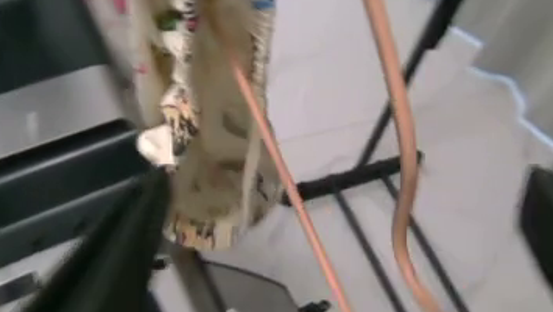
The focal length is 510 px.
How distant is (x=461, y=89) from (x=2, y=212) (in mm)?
1410

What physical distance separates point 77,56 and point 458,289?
1.026 m

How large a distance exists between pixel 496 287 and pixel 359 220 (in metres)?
0.367

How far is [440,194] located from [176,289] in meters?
1.103

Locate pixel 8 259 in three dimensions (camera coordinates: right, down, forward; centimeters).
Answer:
(-16.7, 6.5, 31.9)

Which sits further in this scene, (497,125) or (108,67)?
(497,125)

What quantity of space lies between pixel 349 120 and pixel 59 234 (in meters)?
1.105

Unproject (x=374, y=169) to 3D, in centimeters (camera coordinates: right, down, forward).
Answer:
(24.8, 3.4, 124.8)

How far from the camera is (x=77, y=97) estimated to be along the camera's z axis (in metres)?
0.348

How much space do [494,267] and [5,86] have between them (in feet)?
3.743

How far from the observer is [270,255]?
1.112m

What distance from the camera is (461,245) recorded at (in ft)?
3.941

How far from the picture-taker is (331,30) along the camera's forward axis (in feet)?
5.089

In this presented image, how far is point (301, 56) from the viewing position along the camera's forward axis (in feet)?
4.842

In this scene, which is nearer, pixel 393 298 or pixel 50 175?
pixel 50 175

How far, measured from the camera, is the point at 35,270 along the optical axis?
0.301 metres

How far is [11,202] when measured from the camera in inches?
12.93

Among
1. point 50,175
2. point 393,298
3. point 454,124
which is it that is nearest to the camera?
point 50,175

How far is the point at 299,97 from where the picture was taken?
1388mm

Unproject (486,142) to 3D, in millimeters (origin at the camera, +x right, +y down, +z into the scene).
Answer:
(602, -38, 1401)

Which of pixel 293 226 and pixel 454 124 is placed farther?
pixel 454 124

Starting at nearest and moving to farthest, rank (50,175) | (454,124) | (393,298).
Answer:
(50,175)
(393,298)
(454,124)

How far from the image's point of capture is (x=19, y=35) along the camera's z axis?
0.378 m
